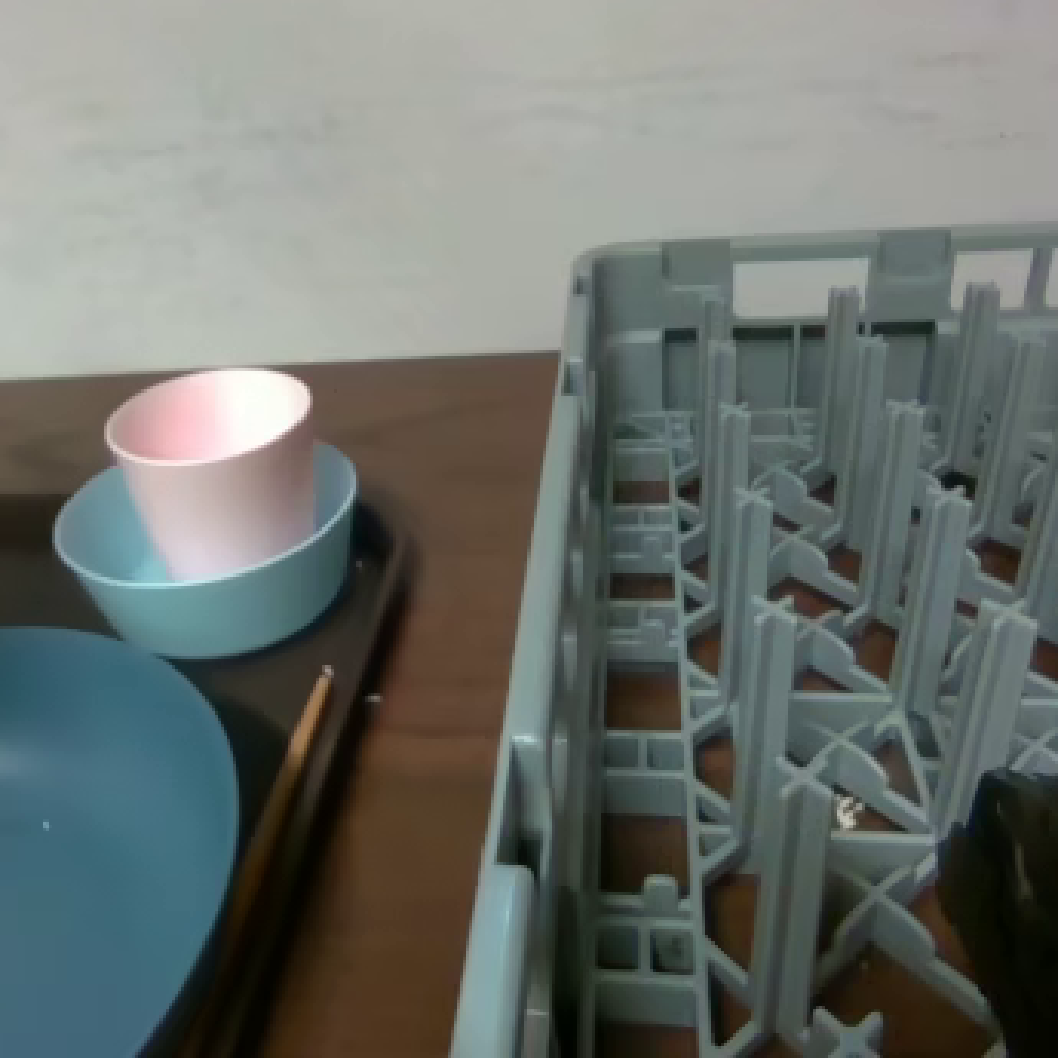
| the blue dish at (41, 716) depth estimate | 12.7 inches. |
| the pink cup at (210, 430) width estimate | 2.6 inches. |
